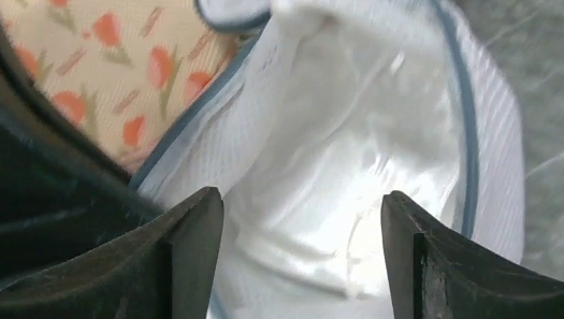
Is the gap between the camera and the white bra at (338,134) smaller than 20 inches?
Yes.

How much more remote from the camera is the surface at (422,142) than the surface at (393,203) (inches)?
Approx. 3.5 inches.

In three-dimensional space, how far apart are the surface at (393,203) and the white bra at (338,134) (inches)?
Approx. 4.3 inches.

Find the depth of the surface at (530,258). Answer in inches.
Approx. 9.5 inches.

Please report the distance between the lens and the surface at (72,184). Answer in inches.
Approx. 6.8 inches.

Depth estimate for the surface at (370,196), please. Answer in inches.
Approx. 9.1 inches.

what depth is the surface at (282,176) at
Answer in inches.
Approx. 9.3 inches.

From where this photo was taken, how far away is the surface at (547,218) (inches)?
Approx. 9.4 inches.

